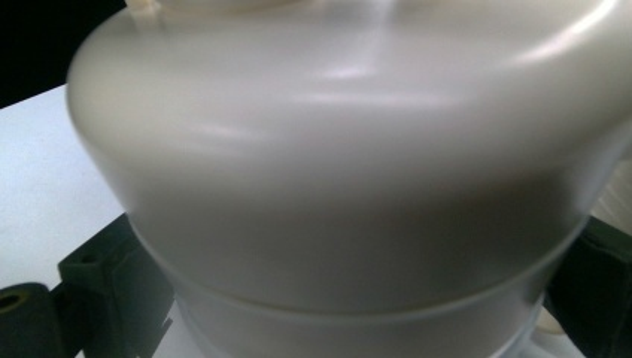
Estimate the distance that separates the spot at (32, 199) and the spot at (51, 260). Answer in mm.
About 64 millimetres, straight-line.

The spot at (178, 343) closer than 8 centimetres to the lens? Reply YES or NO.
NO.

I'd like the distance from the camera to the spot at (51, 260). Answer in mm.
Maybe 164 millimetres.

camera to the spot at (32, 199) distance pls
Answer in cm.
Somewhere near 20.1 centimetres.

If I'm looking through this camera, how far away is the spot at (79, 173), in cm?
About 21.8 centimetres from the camera.

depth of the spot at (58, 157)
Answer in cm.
Somewhere near 23.5 centimetres.

